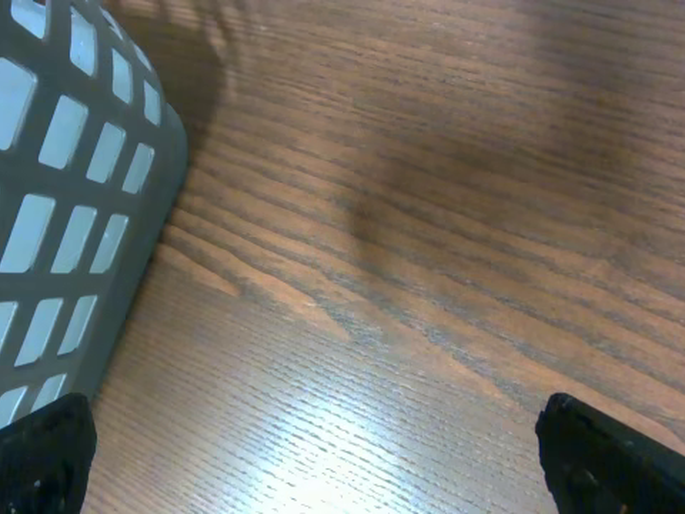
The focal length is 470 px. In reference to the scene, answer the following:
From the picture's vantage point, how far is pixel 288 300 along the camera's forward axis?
21.8 centimetres

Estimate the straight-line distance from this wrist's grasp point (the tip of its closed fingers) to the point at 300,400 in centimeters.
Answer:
12.3

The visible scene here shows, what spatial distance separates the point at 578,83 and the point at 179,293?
20.7 cm

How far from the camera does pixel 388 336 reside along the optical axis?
0.686 ft

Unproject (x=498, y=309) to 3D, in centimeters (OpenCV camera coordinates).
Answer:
(6.6, 2.2, 20.3)

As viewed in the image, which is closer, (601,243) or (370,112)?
(601,243)

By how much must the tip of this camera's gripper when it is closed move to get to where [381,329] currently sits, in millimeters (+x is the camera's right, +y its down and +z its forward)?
(25, -2, 115)

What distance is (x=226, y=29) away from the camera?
236 millimetres

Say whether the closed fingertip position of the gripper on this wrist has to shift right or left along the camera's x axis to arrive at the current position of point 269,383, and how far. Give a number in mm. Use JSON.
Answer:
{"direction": "left", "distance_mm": 27}

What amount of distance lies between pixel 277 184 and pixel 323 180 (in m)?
0.023

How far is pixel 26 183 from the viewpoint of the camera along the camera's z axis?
0.124 meters

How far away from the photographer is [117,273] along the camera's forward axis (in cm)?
19.5

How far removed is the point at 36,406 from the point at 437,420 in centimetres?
16.2

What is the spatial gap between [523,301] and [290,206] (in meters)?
0.112

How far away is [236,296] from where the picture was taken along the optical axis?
222 mm

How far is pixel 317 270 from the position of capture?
0.217 m

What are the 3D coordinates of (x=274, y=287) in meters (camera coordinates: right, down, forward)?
(-0.033, 0.015, 0.219)

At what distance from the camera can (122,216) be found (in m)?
0.178

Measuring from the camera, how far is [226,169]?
22.9cm

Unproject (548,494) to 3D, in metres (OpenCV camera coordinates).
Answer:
(0.084, 0.097, 0.193)

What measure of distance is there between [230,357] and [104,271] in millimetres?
71

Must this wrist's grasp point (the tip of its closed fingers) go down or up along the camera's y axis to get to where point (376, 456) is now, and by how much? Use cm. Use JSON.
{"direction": "down", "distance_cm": 5.4}

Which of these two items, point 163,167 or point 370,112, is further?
point 370,112
